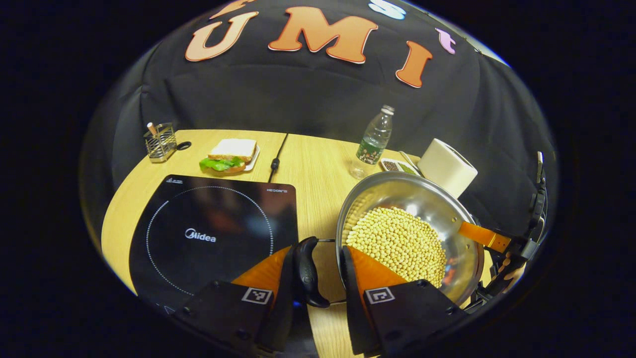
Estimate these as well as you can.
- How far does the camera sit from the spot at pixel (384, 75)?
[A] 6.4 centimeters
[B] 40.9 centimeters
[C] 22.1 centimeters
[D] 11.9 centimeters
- [B]
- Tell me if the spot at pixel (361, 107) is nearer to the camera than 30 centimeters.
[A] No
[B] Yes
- [A]
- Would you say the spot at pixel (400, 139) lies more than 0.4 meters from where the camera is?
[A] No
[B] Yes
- [B]
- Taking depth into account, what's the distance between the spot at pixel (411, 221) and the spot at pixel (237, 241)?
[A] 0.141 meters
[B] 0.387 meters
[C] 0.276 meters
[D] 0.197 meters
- [C]
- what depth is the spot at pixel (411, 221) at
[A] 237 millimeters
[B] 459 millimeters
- [A]
